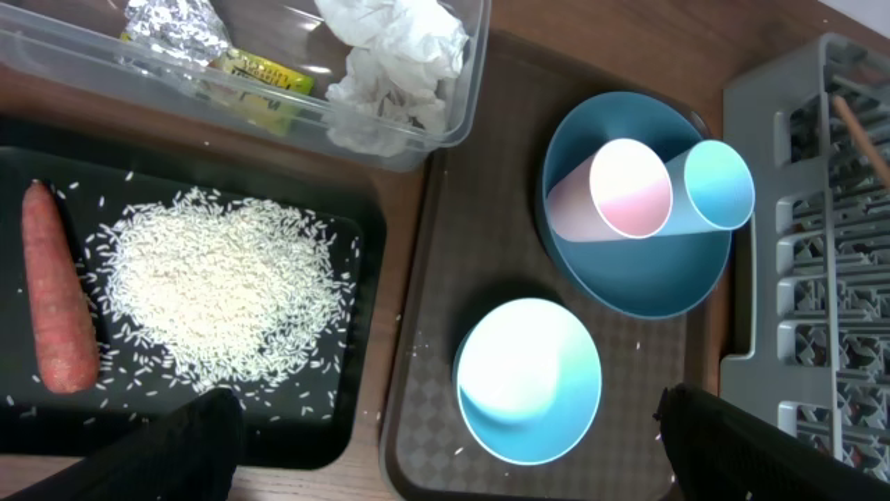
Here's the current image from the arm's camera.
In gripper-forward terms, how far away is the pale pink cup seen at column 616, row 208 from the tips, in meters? 0.284
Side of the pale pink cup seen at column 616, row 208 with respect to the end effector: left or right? right
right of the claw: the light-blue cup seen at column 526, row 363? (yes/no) Yes
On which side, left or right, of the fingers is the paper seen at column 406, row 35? left
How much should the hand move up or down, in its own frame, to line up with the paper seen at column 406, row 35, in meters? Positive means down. -0.069
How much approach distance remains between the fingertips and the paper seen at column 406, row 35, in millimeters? 288
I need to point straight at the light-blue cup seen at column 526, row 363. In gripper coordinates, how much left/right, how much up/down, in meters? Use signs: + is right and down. [0.065, 0.176]
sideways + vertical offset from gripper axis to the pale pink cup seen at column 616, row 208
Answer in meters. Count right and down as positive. [0.141, 0.061]
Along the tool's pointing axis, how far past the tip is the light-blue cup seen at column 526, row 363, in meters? 0.224
